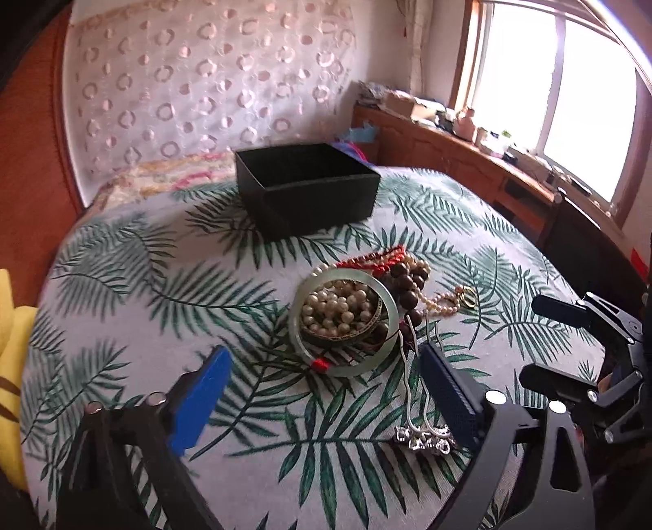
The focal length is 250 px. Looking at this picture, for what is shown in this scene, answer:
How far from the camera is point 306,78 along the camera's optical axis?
1551 mm

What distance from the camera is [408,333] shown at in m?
0.166

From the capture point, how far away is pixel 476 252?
0.879 feet

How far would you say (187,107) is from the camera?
133.9 centimetres

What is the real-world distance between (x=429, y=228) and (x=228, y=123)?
6.418ft

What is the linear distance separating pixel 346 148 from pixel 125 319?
58.76 inches

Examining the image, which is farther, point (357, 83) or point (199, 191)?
point (357, 83)

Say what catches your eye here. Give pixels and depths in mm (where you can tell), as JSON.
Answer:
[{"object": "pale green jade bangle", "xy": [383, 322]}, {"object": "gold ring", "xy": [469, 296]}, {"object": "open black box", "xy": [310, 188], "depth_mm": 212}, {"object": "palm-leaf cloth", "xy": [122, 285], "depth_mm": 176}]

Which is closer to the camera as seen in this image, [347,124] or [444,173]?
[444,173]

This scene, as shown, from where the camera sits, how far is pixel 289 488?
99 millimetres

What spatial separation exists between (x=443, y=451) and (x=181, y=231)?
302 millimetres

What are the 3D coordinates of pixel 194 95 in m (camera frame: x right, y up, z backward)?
(-0.975, 1.350, -1.298)

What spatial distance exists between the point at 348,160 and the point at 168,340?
0.268 metres

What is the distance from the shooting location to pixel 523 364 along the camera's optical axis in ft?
0.532

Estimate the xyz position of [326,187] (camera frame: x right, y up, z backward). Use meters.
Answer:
(0.000, 0.082, -0.219)

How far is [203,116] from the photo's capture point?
1.454 metres

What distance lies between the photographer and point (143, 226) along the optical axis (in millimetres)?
239

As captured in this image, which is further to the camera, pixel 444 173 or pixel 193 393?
pixel 444 173
